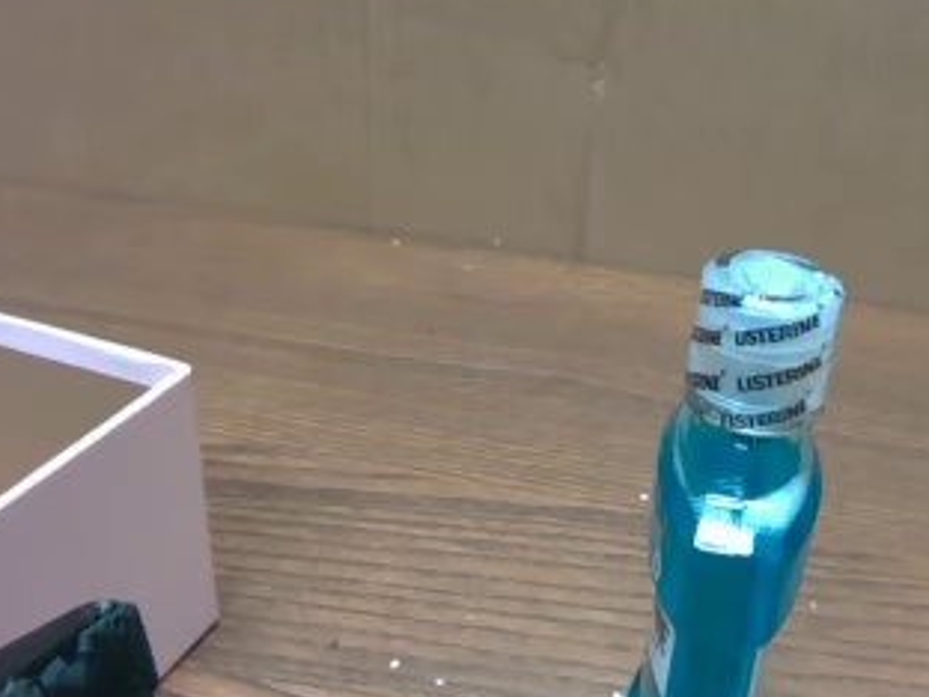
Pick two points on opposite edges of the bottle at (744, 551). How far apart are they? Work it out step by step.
True size ≈ 3.3 cm
Endpoints: (650, 539), (803, 559)
Size in pixels = √((803 - 650)² + (559 - 539)²) = 154 px
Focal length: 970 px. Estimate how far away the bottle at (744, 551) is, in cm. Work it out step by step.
Distance = focal length × true size / size in pixels = 970 × 3.3 / 154 = 20.8 cm
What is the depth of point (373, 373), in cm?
49.1
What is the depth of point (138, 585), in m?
0.282
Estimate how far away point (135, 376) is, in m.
0.294
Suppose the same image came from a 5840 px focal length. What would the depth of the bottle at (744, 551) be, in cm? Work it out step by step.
Distance = focal length × true size / size in pixels = 5840 × 3.3 / 154 = 125.1 cm
